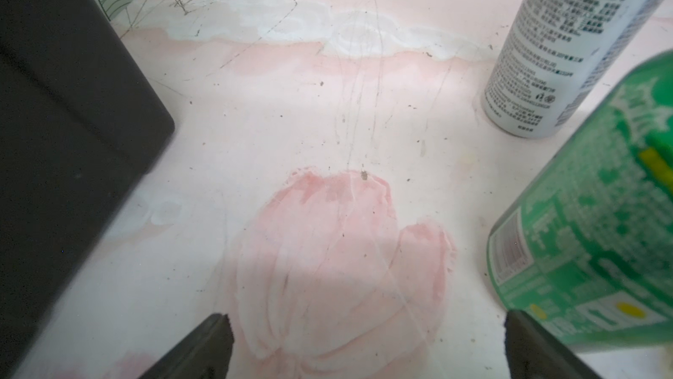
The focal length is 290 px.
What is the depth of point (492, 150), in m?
0.191
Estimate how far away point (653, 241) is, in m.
0.065
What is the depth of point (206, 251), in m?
0.152
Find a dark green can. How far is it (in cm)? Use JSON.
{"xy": [634, 246], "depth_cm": 7.0}
